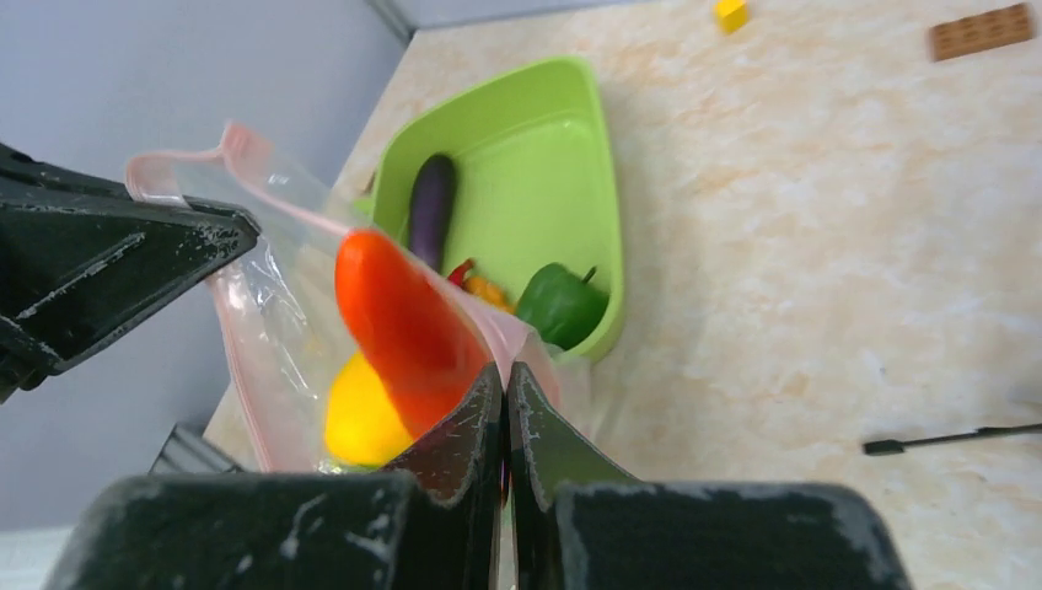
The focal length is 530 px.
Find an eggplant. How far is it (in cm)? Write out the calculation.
Position in the image: (431, 202)
Endpoints: (409, 207), (451, 215)
Apparent size = √((451 − 409)² + (215 − 207)²) = 43 px
Real size ≈ 5.0 cm
Distance from the camera = focal length × real size / apparent size = 530 × 5.0 / 43 = 61.6 cm
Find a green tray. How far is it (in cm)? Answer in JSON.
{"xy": [519, 129], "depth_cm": 64.1}
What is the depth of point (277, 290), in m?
0.21
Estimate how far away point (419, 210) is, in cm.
62.1
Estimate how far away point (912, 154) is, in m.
0.43
